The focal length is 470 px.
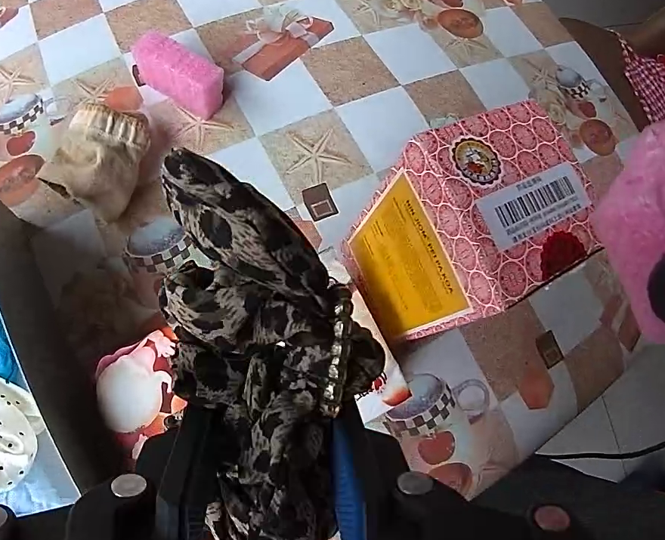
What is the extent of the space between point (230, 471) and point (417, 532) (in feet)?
0.148

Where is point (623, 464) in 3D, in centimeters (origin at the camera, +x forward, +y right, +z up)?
(98.0, 79.5, -50.0)

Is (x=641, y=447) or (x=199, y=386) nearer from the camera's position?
(x=199, y=386)

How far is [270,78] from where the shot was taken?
0.342m

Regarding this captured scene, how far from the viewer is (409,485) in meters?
0.079

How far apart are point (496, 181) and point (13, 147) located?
0.334 m

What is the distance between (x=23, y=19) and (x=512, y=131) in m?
0.424

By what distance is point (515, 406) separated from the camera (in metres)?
0.304

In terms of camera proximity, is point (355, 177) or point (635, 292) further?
point (355, 177)

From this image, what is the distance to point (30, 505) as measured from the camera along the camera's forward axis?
0.200 m

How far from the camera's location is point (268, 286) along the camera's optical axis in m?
0.095

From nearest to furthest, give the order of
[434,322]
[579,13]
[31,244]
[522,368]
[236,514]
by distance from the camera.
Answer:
[236,514] → [434,322] → [31,244] → [522,368] → [579,13]

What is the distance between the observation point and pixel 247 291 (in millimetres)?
97

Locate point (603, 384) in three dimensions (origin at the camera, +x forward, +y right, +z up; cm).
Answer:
(32.5, 22.4, -8.9)

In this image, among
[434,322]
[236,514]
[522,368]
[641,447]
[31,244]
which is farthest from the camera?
[641,447]

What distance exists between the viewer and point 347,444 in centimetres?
9.1

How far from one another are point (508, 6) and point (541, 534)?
51.5cm

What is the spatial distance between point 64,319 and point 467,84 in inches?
14.65

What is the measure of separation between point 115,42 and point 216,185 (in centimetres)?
33.3

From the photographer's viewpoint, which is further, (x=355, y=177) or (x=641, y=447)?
(x=641, y=447)

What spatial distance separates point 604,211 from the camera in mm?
98

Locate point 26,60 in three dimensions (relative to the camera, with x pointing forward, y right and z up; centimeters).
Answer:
(30.8, -25.8, 18.7)

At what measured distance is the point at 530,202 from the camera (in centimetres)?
17.6
